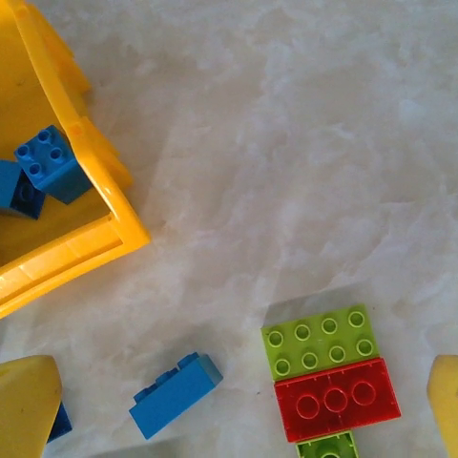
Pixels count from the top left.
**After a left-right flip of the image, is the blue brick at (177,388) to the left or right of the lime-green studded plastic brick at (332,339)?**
right

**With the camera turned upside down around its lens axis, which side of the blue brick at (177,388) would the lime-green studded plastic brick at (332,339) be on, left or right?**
left

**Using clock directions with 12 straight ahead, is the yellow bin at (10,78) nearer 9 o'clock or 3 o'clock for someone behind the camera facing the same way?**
9 o'clock

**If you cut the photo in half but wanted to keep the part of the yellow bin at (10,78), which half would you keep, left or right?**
left

